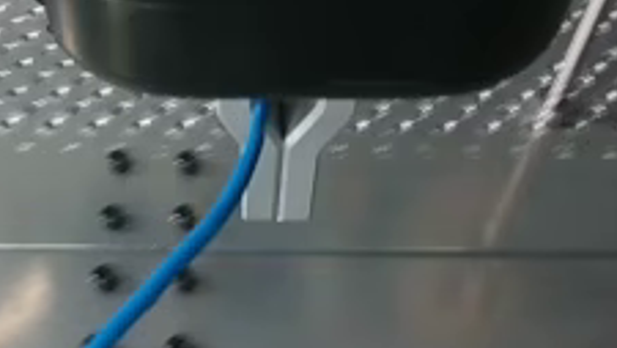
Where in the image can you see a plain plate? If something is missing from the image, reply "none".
[448, 330]
